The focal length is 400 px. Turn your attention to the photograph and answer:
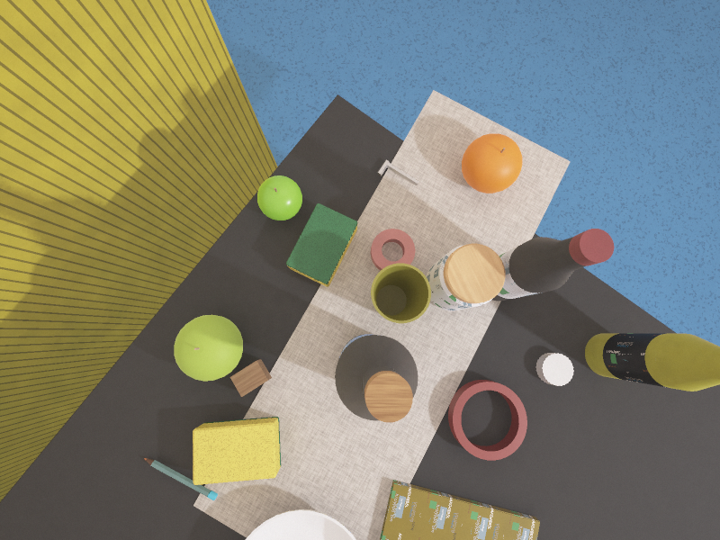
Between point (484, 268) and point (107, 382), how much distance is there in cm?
51.1

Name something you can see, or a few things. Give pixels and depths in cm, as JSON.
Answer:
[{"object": "jar", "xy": [466, 277], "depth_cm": 45.0}, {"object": "cap", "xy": [554, 369], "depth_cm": 53.7}, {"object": "sponge", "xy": [236, 450], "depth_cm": 48.9}]

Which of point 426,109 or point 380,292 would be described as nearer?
point 380,292

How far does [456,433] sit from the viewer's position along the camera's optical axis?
0.51 metres

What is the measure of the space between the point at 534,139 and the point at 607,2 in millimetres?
624

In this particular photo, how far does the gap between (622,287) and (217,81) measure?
1321 millimetres

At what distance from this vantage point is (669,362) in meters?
0.42

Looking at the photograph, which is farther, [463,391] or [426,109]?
[426,109]

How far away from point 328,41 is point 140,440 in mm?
1370

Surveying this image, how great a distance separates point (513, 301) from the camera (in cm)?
56.8

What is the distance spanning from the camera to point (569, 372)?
0.54m

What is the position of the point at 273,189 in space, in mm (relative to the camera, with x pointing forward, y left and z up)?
(525, 114, 106)

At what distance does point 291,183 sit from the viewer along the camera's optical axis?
0.54m

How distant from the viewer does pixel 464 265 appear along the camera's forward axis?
452 millimetres

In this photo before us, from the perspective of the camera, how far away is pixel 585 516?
527mm

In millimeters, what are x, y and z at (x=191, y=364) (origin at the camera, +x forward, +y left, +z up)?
(473, 200, -113)

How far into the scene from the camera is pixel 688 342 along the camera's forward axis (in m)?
0.41
